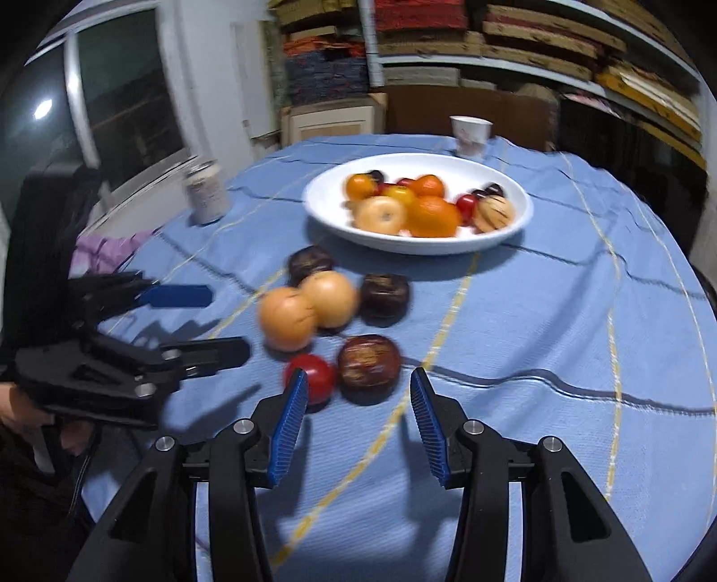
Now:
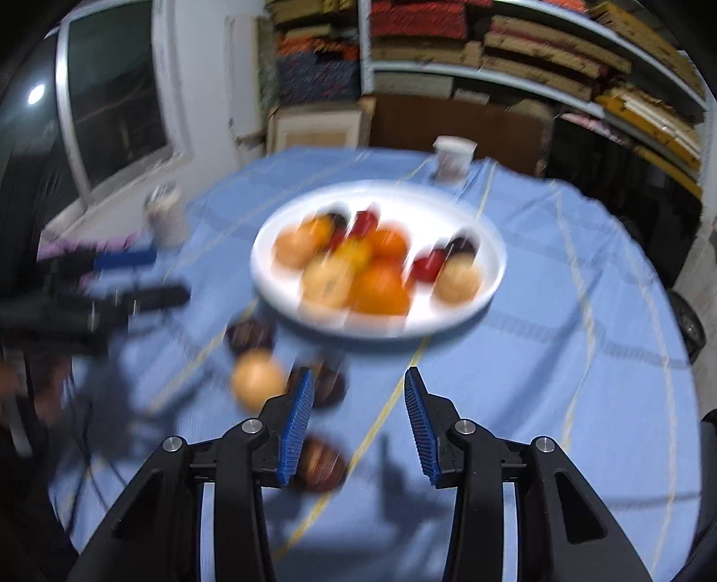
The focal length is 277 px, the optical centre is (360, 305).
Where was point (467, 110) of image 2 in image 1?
[476, 94]
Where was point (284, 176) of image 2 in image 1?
[313, 157]
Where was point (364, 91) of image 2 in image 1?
[374, 85]
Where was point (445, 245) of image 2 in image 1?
[478, 189]
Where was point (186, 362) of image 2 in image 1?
[241, 300]
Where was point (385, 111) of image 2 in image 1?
[397, 102]
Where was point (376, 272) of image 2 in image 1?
[427, 199]
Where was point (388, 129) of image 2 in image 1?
[402, 119]
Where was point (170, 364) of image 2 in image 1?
[223, 304]
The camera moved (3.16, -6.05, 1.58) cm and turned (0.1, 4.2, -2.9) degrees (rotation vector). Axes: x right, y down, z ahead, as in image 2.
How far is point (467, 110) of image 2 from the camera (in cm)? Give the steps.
Match in image 1: (476, 94)
Lens distortion: too large to triangulate
Estimated depth ≈ 95.0 cm
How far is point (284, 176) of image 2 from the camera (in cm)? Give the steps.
Match in image 1: (313, 157)
Lens distortion: too large to triangulate
Estimated depth ≈ 51.0 cm
